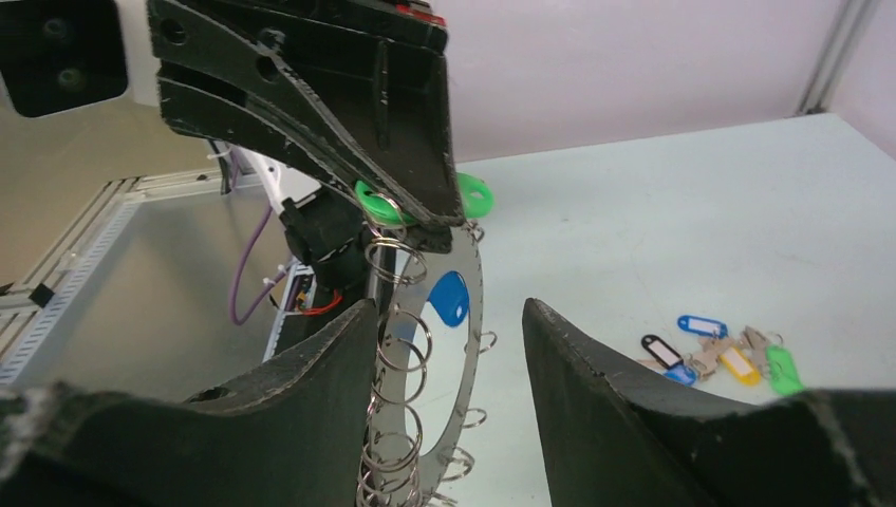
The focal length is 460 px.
Q: If the photo were mistakenly rotated 180 degrees and then flipped left-to-right, which side of centre would the blue tag located at 695,324 be on, left or right?
A: right
Q: Swinging the camera left or right: which one points it more at the green key tag located at 785,372?
A: right
